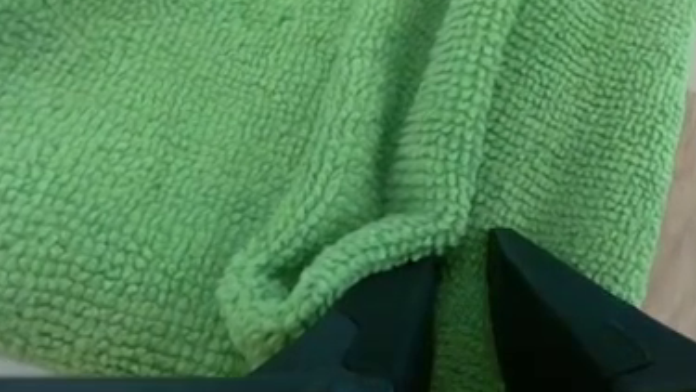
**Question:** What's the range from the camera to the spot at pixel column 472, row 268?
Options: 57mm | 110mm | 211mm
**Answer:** 110mm

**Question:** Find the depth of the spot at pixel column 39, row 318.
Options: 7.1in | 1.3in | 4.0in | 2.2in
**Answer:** 4.0in

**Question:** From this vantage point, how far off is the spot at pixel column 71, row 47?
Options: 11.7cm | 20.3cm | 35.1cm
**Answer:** 11.7cm

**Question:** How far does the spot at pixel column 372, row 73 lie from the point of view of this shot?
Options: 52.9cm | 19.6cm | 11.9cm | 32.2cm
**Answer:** 11.9cm

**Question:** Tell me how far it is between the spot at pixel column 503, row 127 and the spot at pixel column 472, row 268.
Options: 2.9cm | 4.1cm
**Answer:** 2.9cm

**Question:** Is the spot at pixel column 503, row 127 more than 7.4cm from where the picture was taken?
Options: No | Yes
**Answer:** Yes

